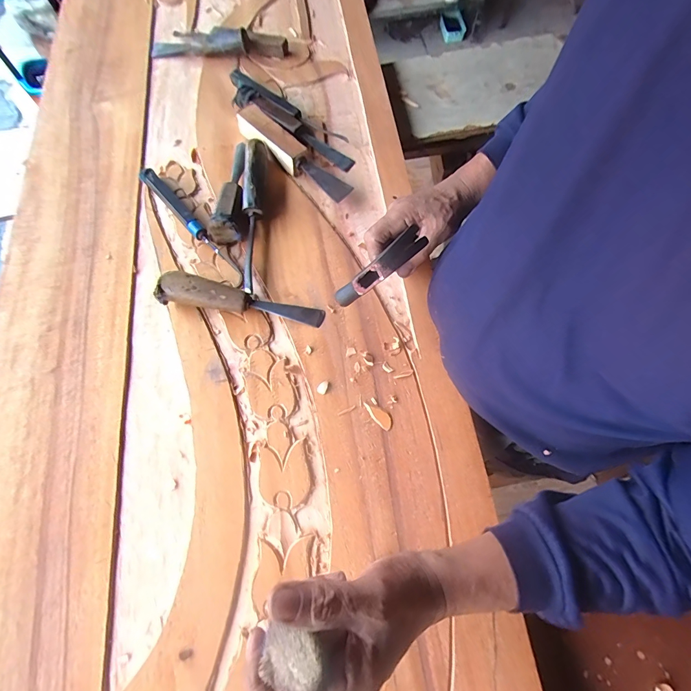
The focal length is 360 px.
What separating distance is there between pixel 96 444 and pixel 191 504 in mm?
133

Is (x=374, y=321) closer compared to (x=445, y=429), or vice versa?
(x=445, y=429)

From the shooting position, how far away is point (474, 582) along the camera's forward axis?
0.265 metres

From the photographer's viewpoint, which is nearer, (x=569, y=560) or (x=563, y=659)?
(x=569, y=560)

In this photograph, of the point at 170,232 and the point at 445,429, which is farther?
the point at 170,232

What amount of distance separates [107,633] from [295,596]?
29.1cm

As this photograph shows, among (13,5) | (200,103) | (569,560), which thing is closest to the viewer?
(569,560)

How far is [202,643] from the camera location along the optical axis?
0.354 m

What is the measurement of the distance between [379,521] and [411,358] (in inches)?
7.35

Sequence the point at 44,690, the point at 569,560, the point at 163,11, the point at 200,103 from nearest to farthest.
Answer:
1. the point at 569,560
2. the point at 44,690
3. the point at 200,103
4. the point at 163,11

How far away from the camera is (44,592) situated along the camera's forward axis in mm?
369

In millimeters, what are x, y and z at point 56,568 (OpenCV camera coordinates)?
(-300, 231, 376)

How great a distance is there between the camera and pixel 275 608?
0.202 metres

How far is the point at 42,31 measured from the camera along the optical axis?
5.440 feet

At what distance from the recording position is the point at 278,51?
62.2cm

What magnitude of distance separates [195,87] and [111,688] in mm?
823

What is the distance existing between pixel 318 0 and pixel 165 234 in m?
0.561

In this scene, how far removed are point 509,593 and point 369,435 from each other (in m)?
0.195

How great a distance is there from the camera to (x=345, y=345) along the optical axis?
0.453 meters

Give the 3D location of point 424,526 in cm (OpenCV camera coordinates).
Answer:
(8.3, 19.2, 38.2)

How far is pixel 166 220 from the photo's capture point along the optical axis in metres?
0.531

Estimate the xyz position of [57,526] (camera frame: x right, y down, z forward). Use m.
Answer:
(-0.310, 0.194, 0.389)

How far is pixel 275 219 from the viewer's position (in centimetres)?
52.2
